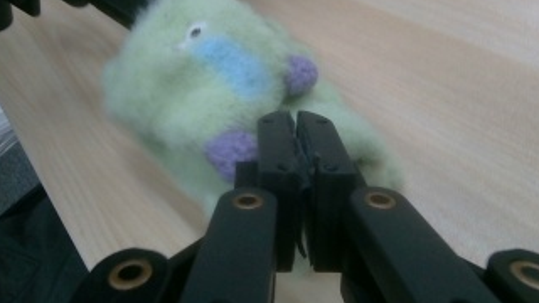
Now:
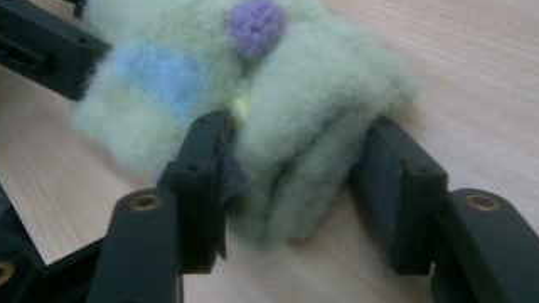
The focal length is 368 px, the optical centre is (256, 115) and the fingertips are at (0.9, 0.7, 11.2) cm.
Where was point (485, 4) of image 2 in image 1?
[479, 96]
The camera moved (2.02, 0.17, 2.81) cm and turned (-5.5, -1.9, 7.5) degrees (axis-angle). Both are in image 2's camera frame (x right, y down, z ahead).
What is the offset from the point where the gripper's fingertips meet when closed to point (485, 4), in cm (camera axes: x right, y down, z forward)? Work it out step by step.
Same point in image 1: (479, 96)
Lens distortion: small
Without the rotation = (479, 96) rotated by (5.5, 1.9, -7.5) degrees = (492, 29)
Parallax in y = 29 - 4 = 25 px
Pixels from centre = 29 - 115 = -86 px
Depth = (focal length * move down - pixels from centre * move ahead) / parallax = (368 * 0.17 - (-86) * 2.81) / 25 = (62.56 - (-241.66)) / 25 = 304.22 / 25 = 12.2 cm
Right of the camera ~ 7.7 cm
Down from the camera ~ -3.8 cm
From the fingertips = (right, down, depth) - fingertips = (7.7, -3.8, 12.2) - (0.9, 0.7, 11.2) = (6.8, -4.5, 1.0) cm
Would closing now pinch that exact spot? no
